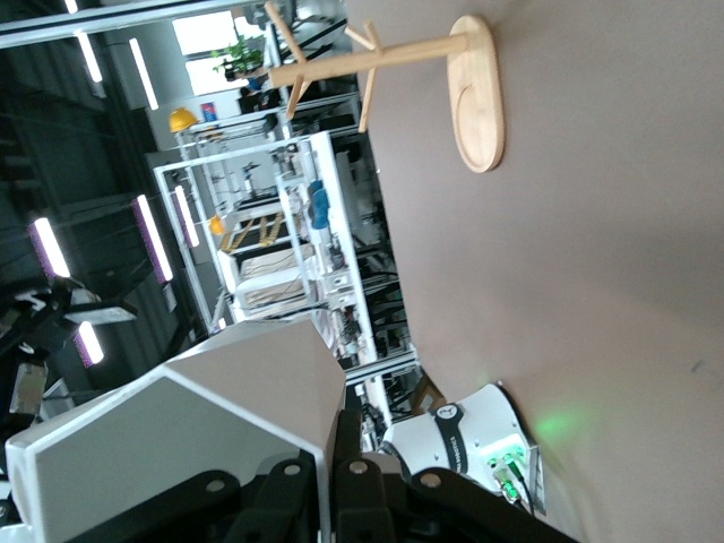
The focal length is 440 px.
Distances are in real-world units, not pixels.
The distance separating the spot at 311,525 and the spot at 468,101 is roughly 66.8 cm.
The distance from the camera to the spot at 412,130 comes out to 100.0 cm.
As the crow flies, the spot at 565,240 to the spot at 235,501 is 53.6 cm.
